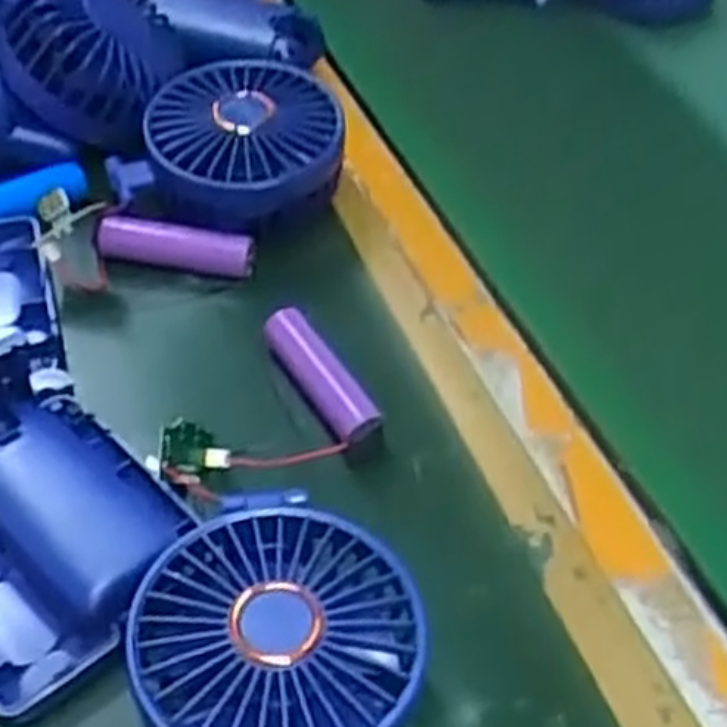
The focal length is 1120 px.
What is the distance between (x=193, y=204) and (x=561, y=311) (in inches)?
14.56

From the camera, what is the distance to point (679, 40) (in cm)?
69.5

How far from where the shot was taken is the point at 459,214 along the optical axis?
0.777m

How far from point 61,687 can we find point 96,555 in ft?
0.139

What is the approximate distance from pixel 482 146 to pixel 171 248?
0.318 meters

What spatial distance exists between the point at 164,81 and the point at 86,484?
21.2cm

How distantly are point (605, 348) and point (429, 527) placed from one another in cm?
41.8

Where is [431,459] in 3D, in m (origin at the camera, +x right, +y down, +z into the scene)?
(0.026, 0.036, 0.426)

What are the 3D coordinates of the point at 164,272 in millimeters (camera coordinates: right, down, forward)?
(-87, -40, 487)

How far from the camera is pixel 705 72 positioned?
704 mm

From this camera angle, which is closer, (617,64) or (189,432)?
(189,432)

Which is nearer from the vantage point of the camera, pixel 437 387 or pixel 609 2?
pixel 437 387

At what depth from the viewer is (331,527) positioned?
1.151 ft

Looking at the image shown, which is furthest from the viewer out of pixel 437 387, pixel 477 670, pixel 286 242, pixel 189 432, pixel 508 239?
pixel 508 239

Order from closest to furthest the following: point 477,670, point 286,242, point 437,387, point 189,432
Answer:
1. point 477,670
2. point 189,432
3. point 437,387
4. point 286,242

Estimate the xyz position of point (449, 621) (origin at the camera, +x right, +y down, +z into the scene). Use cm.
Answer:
(2.9, 8.6, 37.6)

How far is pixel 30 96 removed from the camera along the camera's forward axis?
1.658ft

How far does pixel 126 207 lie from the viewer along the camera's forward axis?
1.584 ft

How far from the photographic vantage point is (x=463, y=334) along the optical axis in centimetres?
46.9

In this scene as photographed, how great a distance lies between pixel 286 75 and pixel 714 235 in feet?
1.167

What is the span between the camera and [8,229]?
488 mm

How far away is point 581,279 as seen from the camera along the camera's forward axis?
776mm
